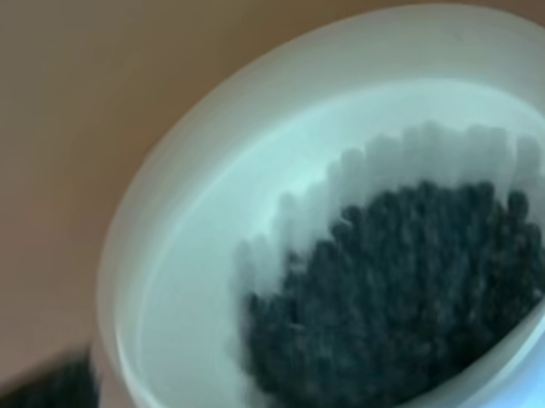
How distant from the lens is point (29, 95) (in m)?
0.40

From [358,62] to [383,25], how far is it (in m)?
0.04

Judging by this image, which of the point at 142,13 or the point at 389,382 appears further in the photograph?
the point at 142,13

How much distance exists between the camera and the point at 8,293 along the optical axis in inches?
14.80

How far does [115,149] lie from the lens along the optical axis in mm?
402

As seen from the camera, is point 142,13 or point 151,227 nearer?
point 151,227

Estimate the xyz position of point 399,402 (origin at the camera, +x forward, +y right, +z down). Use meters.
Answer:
(0.193, 0.051, 0.079)

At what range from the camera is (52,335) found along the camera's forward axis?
0.34 m

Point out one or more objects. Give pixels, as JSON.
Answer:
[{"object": "black beans", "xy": [409, 292]}, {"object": "white bowl", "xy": [203, 240]}]

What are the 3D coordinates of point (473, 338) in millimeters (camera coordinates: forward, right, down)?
(191, 81, 54)

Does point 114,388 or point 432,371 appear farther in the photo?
point 114,388

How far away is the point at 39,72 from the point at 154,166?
4.45 inches

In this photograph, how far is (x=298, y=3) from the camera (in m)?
0.40

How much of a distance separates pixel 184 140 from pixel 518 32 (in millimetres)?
241

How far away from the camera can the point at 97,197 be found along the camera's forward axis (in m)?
0.39

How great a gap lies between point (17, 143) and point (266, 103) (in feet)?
0.67

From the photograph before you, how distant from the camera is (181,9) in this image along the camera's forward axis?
42.1 centimetres

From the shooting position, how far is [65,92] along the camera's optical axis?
0.41 metres
